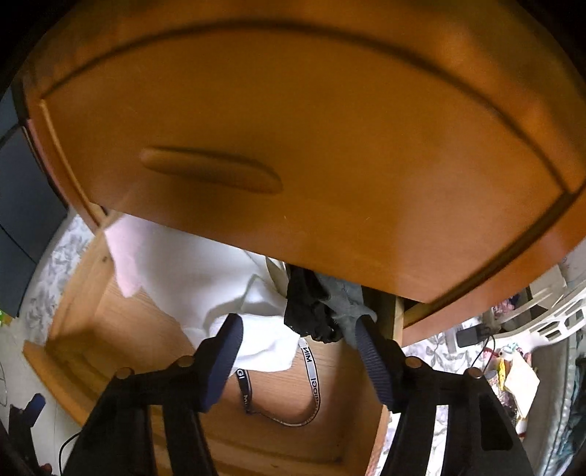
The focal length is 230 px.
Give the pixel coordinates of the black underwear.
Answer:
[311,311]

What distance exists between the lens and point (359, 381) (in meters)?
0.222

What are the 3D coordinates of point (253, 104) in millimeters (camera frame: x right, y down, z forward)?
(-18, -63, 75)

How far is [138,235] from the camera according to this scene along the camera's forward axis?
8.87 inches

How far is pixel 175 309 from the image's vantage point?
0.657ft

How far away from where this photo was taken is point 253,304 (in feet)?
0.626

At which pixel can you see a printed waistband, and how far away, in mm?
(311, 370), 224 mm

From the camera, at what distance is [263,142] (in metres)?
0.090

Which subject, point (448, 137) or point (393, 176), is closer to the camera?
point (448, 137)

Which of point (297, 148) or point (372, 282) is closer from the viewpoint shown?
point (297, 148)

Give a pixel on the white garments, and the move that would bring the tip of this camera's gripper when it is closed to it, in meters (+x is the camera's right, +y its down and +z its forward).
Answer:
(205, 278), offset (-0.084, -0.018, 0.062)

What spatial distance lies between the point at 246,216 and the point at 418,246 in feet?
0.351

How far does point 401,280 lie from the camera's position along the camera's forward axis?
15.1 cm

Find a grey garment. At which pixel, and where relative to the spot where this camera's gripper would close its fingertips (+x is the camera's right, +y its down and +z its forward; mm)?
[344, 300], offset (37, -2, 48)

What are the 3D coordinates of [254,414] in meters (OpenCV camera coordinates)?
(-0.045, 0.164, 0.192)

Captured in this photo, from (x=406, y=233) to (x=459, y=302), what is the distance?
0.300ft

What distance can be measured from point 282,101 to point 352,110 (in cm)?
2.7

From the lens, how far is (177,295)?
19.2 centimetres

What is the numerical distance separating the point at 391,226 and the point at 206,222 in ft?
0.406

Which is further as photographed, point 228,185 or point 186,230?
point 186,230

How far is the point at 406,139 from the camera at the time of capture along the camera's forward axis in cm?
7.1
